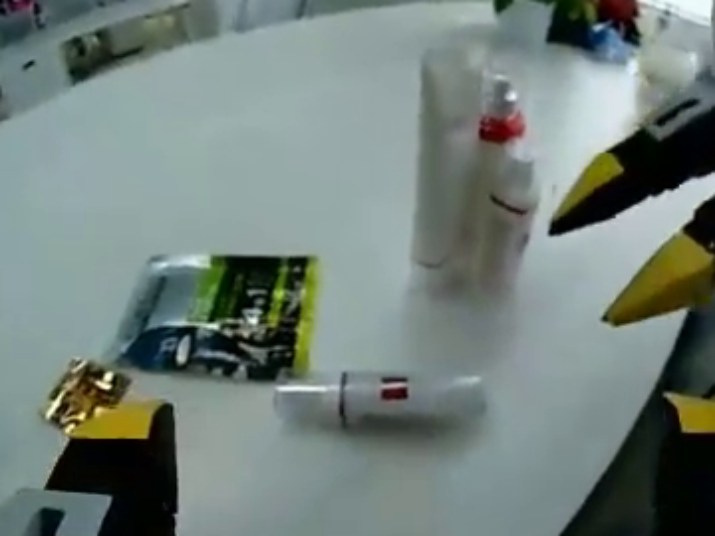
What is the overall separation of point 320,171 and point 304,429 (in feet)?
0.953

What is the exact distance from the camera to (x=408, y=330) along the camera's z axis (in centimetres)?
30.0

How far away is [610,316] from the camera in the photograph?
0.471ft

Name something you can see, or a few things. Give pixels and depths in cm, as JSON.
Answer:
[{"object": "upright tube", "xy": [447, 155], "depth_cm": 23.8}, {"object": "small white bottle", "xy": [380, 400], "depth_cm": 23.0}, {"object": "white table", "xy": [221, 137], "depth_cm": 52.4}]

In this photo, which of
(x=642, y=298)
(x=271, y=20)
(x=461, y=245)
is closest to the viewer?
(x=642, y=298)

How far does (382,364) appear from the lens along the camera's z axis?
280mm

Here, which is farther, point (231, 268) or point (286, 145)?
point (286, 145)

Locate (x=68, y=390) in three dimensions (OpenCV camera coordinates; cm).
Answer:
(-22.3, 9.8, 25.7)

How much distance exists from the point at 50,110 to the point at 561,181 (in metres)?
0.982

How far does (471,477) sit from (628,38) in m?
1.469

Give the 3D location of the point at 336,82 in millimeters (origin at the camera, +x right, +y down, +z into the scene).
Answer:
(-40, -309, 658)

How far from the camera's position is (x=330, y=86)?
64.6 centimetres

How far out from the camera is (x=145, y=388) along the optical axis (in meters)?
0.265

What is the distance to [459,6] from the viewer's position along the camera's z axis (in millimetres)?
1292

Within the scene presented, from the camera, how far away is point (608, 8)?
102.9 cm

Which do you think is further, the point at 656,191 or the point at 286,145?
the point at 286,145

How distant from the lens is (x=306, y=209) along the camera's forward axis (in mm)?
405

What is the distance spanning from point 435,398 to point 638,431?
14.7 centimetres
